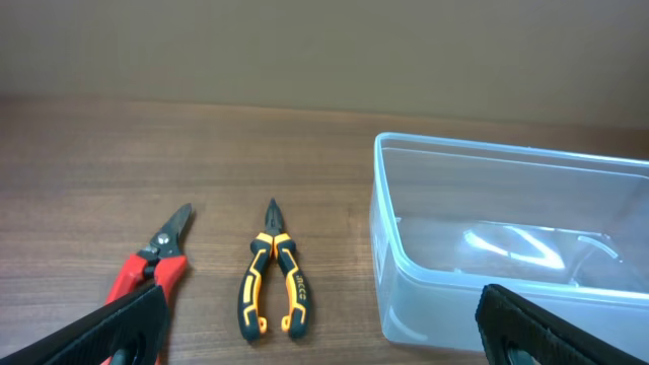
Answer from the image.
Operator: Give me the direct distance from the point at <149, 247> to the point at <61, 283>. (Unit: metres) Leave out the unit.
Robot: 0.071
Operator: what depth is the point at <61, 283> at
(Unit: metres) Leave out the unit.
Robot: 0.272
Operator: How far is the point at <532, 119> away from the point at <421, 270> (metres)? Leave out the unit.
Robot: 0.636
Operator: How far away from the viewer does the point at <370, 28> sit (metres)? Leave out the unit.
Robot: 0.547
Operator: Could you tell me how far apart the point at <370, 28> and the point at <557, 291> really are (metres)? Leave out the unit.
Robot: 0.481
